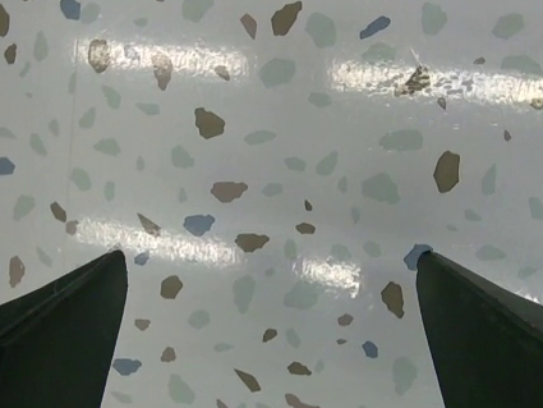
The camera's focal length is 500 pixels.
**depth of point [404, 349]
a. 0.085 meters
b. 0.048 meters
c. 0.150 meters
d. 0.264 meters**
d

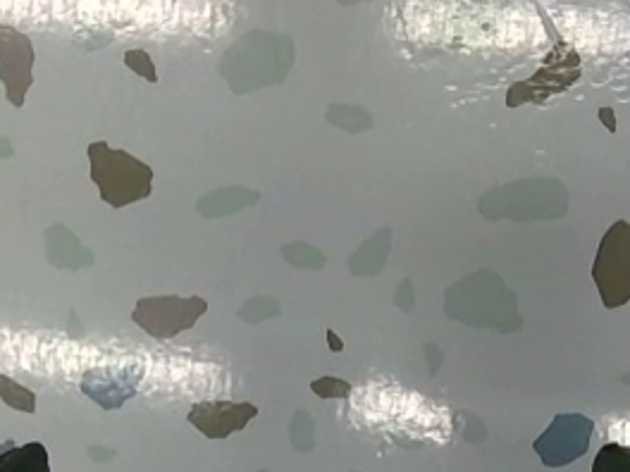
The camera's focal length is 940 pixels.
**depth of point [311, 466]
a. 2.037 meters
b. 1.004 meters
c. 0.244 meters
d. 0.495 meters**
c

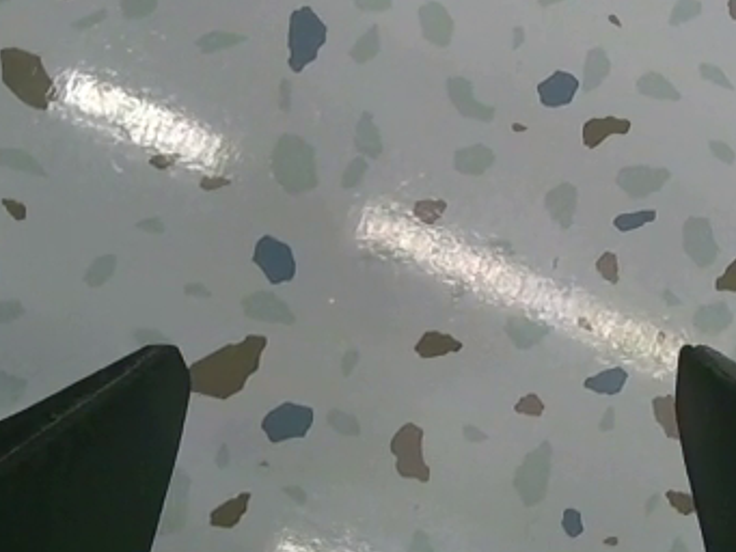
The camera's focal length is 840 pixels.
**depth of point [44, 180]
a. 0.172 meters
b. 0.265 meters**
b

